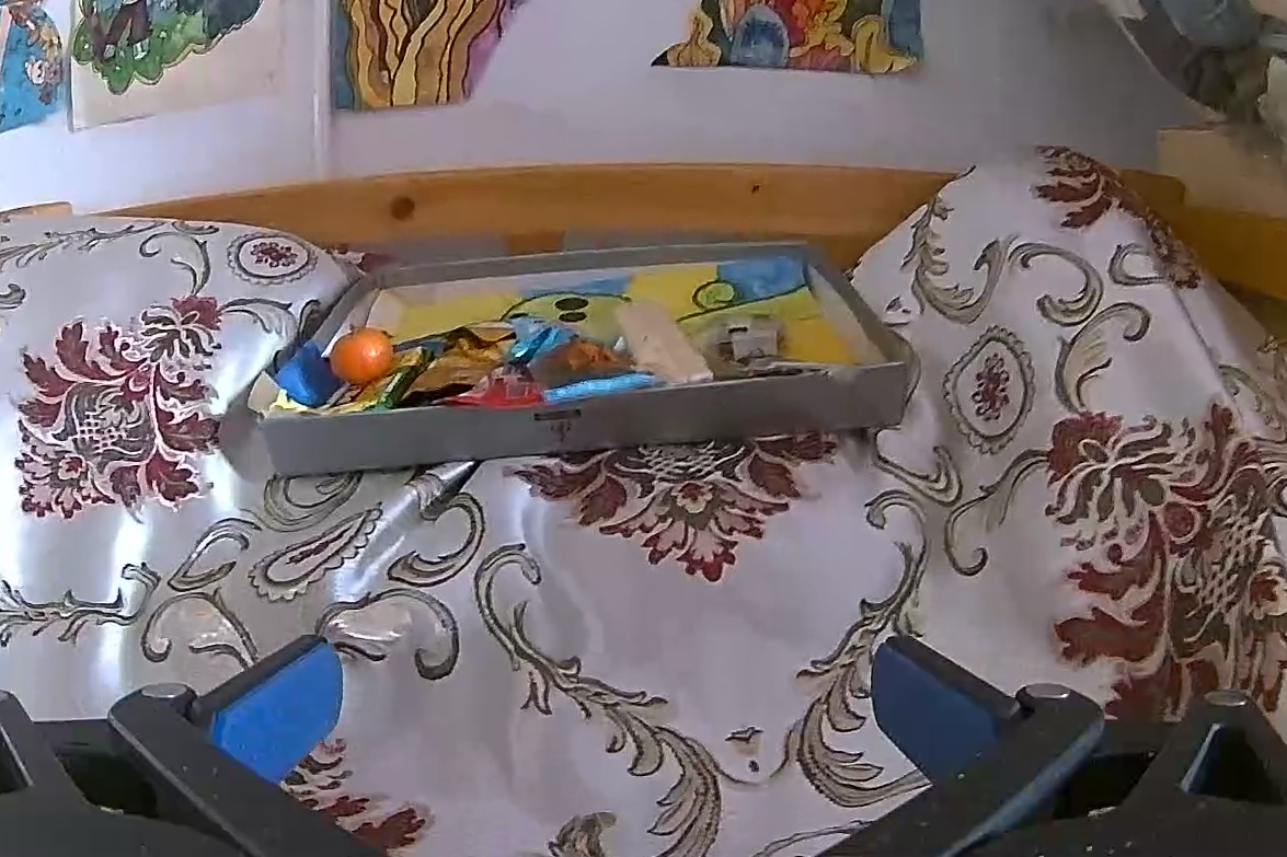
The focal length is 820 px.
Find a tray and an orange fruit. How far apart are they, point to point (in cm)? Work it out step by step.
Tray: at (576, 431), depth ≈ 42.0 cm
Orange fruit: at (359, 355), depth ≈ 46.9 cm
Offset in the image plane ≈ 13.9 cm
Depth offset = 46.9 - 42.0 = 4.9 cm
Total distance = √(offset in the image plane² + depth offset²) = √(13.9² + 4.9²) = 14.7 cm
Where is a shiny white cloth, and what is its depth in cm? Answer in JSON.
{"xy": [620, 601], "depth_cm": 35.2}
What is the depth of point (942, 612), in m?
0.332
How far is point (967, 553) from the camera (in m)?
0.354
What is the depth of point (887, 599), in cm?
33.8
